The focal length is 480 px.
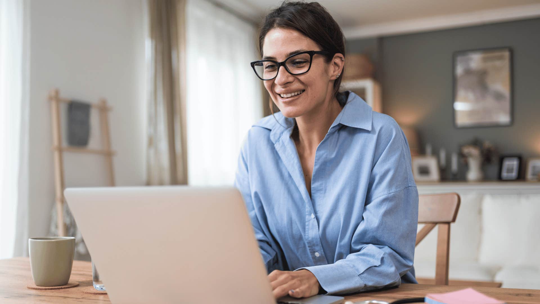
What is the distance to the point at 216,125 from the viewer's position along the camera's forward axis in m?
4.62

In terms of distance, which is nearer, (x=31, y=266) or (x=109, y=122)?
(x=31, y=266)

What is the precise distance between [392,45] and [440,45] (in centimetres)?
53

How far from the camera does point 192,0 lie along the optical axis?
4281 mm

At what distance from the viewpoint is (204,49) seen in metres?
4.47

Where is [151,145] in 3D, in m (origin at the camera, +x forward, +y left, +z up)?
(3.79, 0.93, 0.05)

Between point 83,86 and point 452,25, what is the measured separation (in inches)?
157

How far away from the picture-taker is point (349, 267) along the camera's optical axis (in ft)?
2.91

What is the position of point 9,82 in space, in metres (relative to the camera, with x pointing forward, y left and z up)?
(2.70, 1.46, 0.39)

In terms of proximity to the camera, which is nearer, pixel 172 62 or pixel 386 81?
pixel 172 62

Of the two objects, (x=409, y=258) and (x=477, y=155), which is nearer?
(x=409, y=258)

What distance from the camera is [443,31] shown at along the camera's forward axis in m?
5.43

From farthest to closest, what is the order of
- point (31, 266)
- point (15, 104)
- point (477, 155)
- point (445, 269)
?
point (477, 155) → point (15, 104) → point (445, 269) → point (31, 266)

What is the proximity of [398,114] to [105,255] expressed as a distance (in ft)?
17.0

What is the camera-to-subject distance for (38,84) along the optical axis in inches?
115

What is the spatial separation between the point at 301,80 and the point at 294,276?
486 mm

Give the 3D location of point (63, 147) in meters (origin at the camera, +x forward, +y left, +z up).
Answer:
(3.03, 1.30, 0.03)

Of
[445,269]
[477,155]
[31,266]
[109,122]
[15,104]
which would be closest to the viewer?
[31,266]

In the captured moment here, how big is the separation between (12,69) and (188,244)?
8.31 feet

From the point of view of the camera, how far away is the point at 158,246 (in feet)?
2.21

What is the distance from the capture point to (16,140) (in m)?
2.72

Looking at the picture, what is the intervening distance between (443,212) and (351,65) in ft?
13.0

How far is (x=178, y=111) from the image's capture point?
12.8 ft
